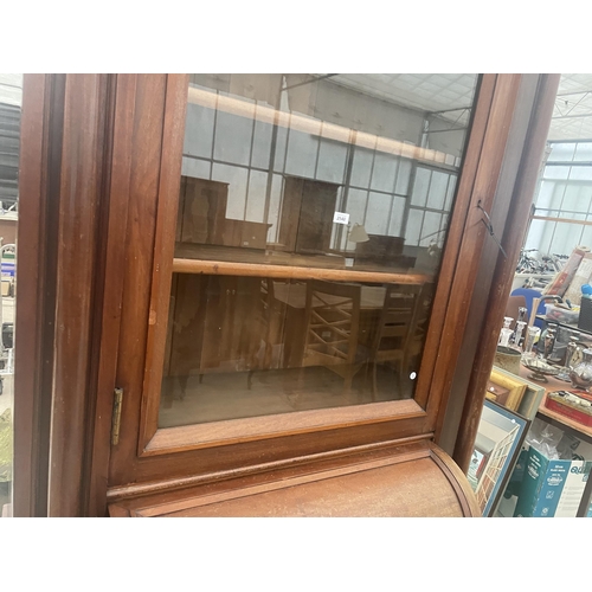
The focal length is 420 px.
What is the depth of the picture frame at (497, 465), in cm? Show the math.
Edges: (519, 415), (482, 516)
Actual size ≈ 30.6 cm
Size in the image = √((519 − 482)² + (516 − 415)²) = 108 px
Distance from the camera = focal length × actual size / size in the image = 420 × 30.6 / 108 = 119.0 cm
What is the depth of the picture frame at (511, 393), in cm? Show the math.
Edges: (488, 382), (539, 405)
Actual size ≈ 17.5 cm
Size in the image = √((539 − 488)² + (405 − 382)²) = 56 px
Distance from the camera = focal length × actual size / size in the image = 420 × 17.5 / 56 = 131.2 cm
